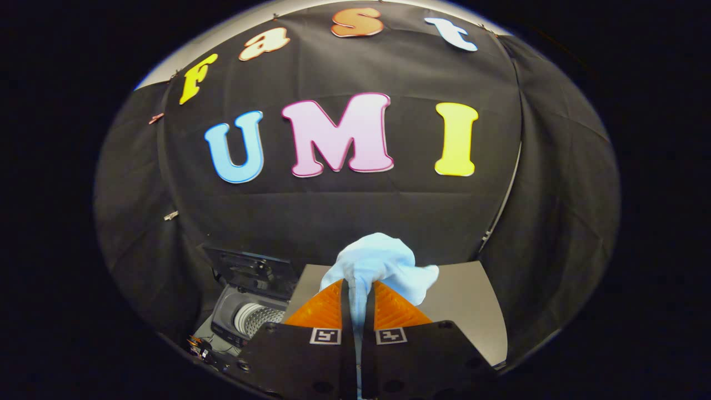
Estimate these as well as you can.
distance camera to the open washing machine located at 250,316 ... 460 millimeters
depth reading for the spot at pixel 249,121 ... 511 millimeters
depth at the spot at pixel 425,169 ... 585 millimeters
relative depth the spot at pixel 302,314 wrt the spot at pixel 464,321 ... -129 millimeters
